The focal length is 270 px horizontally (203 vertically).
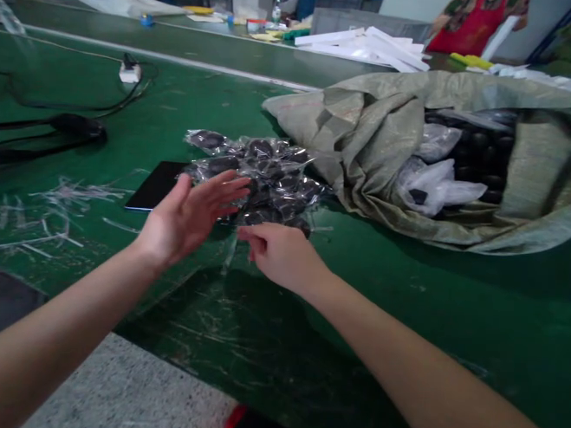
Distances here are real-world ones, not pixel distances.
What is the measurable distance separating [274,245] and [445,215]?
0.35 m

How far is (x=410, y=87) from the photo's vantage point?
2.040ft

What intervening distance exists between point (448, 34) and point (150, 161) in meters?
2.42

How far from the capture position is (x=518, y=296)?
1.351 ft

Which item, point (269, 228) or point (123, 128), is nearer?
point (269, 228)

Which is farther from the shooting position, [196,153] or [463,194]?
[196,153]

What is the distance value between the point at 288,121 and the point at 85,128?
0.43 m

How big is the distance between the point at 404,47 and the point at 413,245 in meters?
1.35

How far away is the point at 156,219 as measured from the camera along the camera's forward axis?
0.858 ft

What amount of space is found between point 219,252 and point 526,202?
1.650 ft

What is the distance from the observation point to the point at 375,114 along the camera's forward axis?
0.50m

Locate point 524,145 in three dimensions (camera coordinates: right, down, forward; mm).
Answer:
(460, -176, 499)

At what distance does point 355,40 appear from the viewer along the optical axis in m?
1.22

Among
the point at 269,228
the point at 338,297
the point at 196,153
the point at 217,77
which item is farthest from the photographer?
the point at 217,77

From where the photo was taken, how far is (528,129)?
548 mm

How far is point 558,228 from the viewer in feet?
1.30

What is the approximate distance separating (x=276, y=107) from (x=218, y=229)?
502 mm

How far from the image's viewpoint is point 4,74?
75.3 centimetres

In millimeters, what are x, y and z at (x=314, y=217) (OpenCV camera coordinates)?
(51, 7, 485)

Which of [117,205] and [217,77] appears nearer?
[117,205]

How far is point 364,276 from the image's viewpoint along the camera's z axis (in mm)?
407

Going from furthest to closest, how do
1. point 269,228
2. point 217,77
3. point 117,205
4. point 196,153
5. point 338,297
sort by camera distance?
1. point 217,77
2. point 196,153
3. point 117,205
4. point 269,228
5. point 338,297

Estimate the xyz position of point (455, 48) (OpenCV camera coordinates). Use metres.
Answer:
(1.198, -1.544, 1.710)
